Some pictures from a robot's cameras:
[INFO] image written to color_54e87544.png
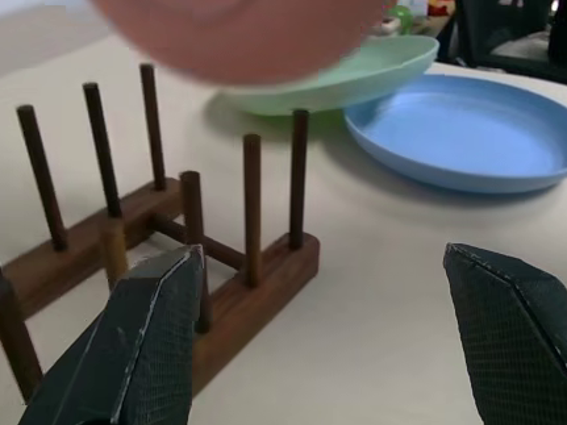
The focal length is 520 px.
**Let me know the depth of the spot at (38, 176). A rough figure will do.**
258 mm, roughly.

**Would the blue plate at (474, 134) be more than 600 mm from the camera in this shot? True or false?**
False

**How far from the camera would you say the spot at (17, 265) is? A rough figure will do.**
Approximately 267 mm.

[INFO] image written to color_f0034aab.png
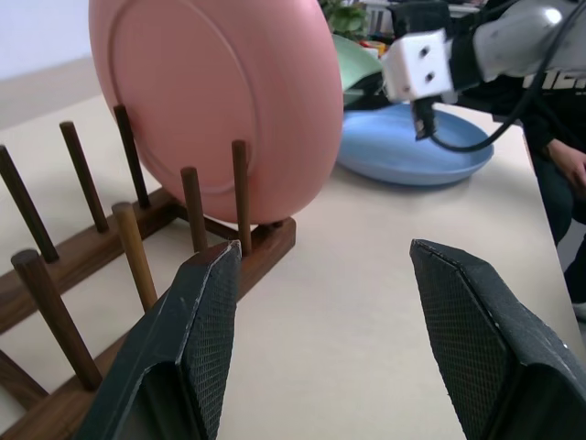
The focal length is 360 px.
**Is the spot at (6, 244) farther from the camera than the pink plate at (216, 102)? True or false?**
True

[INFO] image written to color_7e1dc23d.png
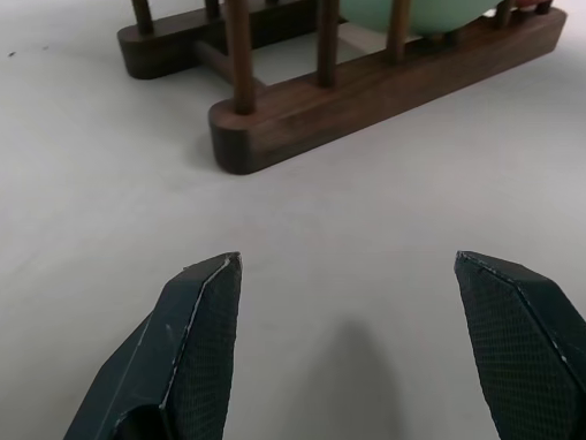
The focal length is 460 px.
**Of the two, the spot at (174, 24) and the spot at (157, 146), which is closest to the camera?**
Going with the spot at (157, 146).

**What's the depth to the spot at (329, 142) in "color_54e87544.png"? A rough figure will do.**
Maybe 426 mm.

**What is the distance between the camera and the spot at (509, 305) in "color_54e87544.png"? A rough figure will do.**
Estimated at 77 mm.

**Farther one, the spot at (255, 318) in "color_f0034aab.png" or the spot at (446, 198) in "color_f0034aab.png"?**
The spot at (446, 198) in "color_f0034aab.png", it's more distant.

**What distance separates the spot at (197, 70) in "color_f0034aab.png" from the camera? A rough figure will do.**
Close to 196 mm.

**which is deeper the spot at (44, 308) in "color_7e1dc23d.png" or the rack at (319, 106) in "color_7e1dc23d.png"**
The more distant is the rack at (319, 106) in "color_7e1dc23d.png".

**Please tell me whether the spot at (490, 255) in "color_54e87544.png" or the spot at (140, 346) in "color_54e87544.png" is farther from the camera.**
The spot at (490, 255) in "color_54e87544.png", by depth.

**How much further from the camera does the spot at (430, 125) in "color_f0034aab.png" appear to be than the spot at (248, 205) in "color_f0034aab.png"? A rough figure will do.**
Close to 96 mm.

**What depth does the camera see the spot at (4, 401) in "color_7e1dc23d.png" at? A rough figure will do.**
The camera is 109 mm from the spot at (4, 401) in "color_7e1dc23d.png".

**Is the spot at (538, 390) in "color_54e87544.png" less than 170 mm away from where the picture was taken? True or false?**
True

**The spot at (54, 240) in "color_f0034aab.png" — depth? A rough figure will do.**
The spot at (54, 240) in "color_f0034aab.png" sits about 269 mm away.

